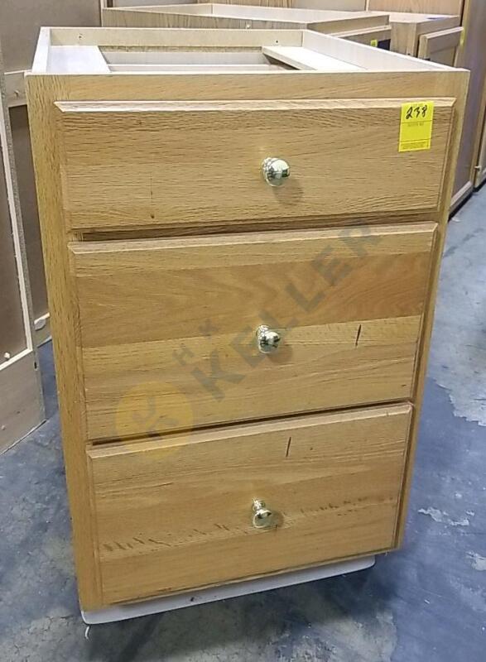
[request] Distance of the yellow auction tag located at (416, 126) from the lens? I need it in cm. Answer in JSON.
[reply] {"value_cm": 114.6}
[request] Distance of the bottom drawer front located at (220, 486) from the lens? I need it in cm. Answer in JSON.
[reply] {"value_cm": 126.8}
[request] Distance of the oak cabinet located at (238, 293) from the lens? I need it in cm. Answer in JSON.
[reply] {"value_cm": 117.1}
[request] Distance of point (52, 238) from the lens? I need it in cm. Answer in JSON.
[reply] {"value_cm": 110.4}
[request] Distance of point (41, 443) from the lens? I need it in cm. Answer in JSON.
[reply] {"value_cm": 181.8}
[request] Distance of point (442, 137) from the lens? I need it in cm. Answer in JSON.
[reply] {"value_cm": 116.3}
